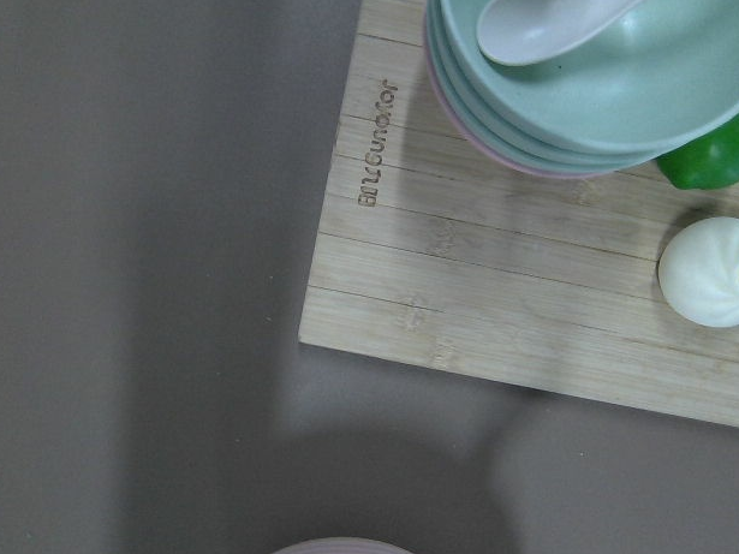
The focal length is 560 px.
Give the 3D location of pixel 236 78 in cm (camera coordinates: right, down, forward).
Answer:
(-7.8, -11.5, 32.3)

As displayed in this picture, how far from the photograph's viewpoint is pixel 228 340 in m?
0.334

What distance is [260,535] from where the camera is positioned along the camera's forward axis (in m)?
0.344

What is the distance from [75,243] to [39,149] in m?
0.058

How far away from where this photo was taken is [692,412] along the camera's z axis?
1.066 feet

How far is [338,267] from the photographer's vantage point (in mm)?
317

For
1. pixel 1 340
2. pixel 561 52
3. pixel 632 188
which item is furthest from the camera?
pixel 1 340

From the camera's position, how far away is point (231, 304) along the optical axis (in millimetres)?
333

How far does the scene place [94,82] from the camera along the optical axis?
12.71 inches

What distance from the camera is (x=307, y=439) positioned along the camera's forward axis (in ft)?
1.113

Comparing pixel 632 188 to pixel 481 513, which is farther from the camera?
pixel 481 513

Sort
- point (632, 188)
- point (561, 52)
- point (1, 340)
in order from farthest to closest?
point (1, 340) → point (632, 188) → point (561, 52)

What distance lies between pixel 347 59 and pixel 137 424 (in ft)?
0.827

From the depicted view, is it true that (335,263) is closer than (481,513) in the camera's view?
Yes

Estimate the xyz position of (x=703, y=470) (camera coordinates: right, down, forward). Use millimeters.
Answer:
(205, 119, 340)

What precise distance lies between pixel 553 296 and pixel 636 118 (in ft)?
0.380

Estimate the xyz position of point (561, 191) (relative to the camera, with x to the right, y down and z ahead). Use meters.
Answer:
(0.108, -0.048, 0.313)

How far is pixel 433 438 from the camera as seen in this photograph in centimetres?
33.9

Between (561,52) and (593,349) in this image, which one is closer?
(561,52)

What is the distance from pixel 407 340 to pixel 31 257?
22.9 centimetres

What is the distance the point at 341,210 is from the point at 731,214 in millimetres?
221

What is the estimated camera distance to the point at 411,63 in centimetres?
30.7

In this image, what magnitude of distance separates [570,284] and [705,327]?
8.4cm
